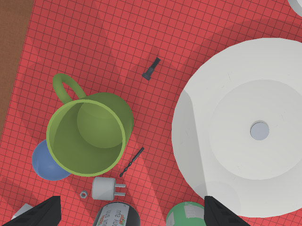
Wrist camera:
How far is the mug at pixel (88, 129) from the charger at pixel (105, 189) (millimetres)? 84 mm
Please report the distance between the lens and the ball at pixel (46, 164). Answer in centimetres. 29.7 cm
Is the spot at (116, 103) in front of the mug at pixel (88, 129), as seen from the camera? Yes
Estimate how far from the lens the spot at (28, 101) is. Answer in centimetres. 34.3 cm
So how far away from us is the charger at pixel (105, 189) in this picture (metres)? 0.336 m
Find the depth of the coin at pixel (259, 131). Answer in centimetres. 33.7 cm
